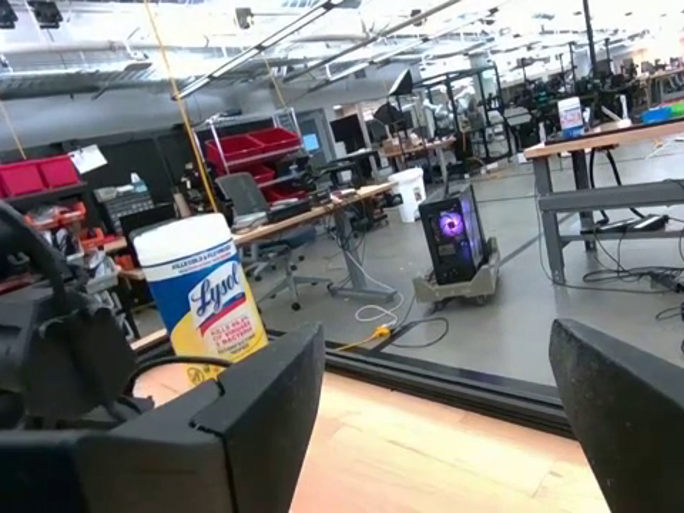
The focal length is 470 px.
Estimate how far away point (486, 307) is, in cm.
255.9
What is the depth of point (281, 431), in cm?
7.8
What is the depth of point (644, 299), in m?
2.21
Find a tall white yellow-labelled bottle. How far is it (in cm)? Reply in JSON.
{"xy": [187, 254], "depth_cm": 50.3}
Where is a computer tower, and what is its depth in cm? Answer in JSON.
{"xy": [451, 218], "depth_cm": 250.7}
